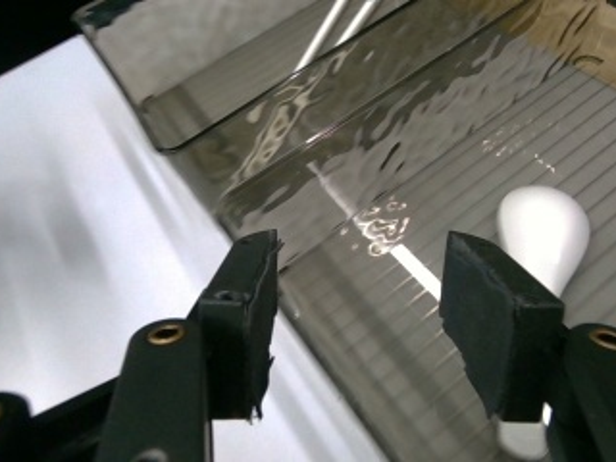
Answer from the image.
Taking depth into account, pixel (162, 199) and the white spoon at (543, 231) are 22.7 centimetres apart.
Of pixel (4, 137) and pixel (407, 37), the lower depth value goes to pixel (407, 37).
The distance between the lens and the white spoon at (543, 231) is 20.1 centimetres.
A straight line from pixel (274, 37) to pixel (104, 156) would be 16.2 centimetres long.
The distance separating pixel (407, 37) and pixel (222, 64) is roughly 16.7 centimetres.
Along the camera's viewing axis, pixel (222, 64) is 33.6 centimetres out.
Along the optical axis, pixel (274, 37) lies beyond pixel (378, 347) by 13.5 centimetres.
